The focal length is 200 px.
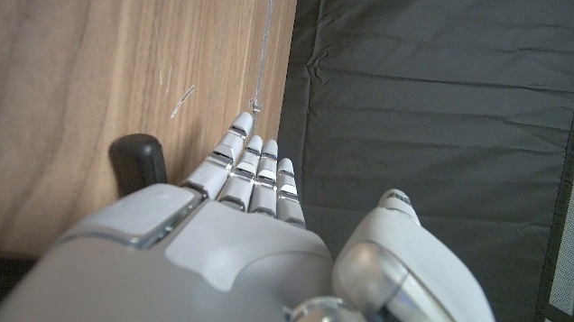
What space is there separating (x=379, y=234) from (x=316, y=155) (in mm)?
574

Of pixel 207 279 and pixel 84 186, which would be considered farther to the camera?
pixel 84 186

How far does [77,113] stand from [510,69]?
0.910 m

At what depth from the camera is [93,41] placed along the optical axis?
98 millimetres

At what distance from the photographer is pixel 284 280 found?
6.0 centimetres

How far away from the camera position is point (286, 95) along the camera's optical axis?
63.1cm

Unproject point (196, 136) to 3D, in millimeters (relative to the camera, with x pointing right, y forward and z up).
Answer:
(-86, 194, 21)

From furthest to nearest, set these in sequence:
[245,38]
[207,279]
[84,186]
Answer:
[245,38] → [84,186] → [207,279]

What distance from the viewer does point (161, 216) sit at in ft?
0.205

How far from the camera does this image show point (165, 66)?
0.145m

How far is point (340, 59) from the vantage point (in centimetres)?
61.4

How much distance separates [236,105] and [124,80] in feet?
0.545

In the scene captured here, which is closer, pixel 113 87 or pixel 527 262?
pixel 113 87

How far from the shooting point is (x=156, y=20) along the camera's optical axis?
133 millimetres

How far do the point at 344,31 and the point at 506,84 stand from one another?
1.604 feet

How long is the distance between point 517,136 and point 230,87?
809 mm

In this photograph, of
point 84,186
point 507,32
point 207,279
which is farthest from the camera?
point 507,32

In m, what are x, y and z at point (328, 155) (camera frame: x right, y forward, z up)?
(0.131, 0.622, 0.015)

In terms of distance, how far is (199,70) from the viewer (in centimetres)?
18.5

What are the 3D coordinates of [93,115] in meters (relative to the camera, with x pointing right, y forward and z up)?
(-0.096, 0.102, 0.021)

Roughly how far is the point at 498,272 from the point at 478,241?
0.108 metres

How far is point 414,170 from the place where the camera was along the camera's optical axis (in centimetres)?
60.0

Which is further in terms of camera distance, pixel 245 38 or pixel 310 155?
pixel 310 155
